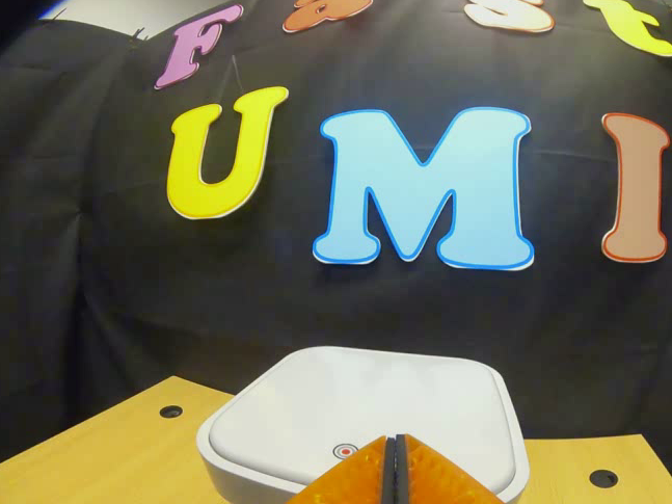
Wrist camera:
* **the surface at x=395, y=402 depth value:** 193 mm
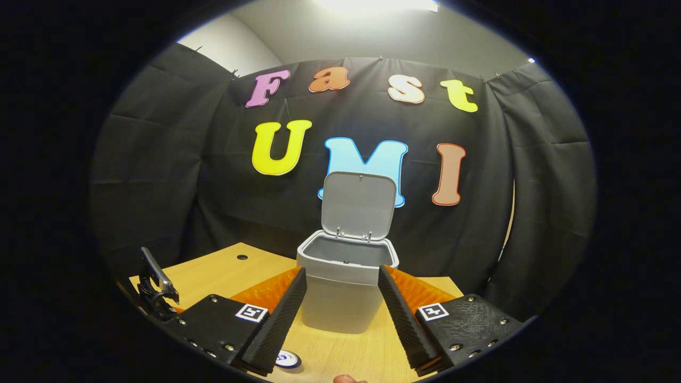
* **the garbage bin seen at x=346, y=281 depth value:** 259 mm
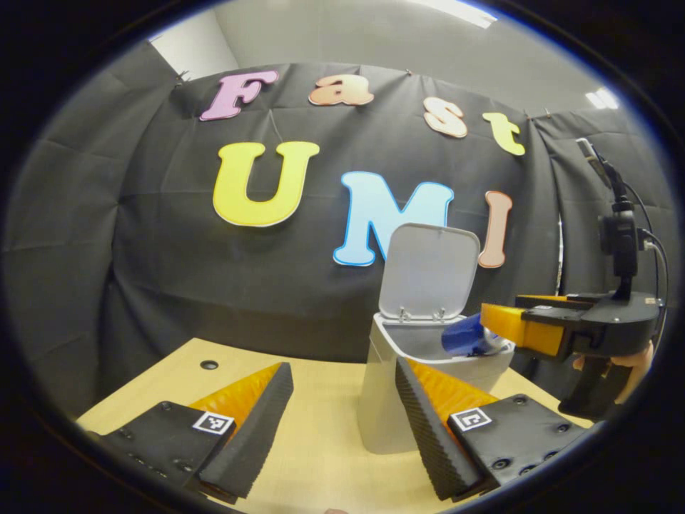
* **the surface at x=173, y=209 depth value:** 668 mm
